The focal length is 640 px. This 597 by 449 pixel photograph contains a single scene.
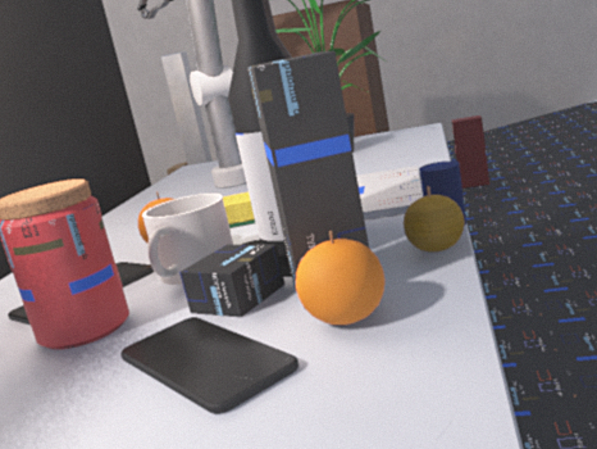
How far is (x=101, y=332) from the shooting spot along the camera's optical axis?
0.59 metres

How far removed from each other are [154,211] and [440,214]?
0.33 meters

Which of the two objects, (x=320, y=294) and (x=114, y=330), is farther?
(x=114, y=330)

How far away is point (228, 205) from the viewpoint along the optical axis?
2.880ft

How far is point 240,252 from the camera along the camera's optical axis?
0.62 meters

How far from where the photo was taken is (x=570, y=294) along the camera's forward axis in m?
1.84

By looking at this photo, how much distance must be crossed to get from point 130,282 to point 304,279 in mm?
305

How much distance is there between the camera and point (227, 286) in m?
0.57

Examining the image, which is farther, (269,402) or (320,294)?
(320,294)

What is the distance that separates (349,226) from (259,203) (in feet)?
0.41

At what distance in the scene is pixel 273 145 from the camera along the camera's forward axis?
1.725ft

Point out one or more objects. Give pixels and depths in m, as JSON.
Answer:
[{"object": "box", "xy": [308, 152], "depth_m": 0.531}, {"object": "jar", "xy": [62, 263], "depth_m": 0.562}, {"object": "mug", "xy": [185, 234], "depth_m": 0.682}, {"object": "phone", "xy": [209, 363], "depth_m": 0.482}]

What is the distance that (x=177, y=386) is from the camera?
1.508ft

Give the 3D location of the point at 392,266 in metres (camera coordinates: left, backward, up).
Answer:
(-0.092, -0.625, -0.041)

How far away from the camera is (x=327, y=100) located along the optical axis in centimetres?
52.3

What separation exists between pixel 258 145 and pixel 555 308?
141.7cm

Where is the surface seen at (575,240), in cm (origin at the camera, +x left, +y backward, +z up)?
(-97.0, -222.7, -5.6)

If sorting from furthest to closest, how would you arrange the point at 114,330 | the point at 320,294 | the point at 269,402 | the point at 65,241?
1. the point at 114,330
2. the point at 65,241
3. the point at 320,294
4. the point at 269,402
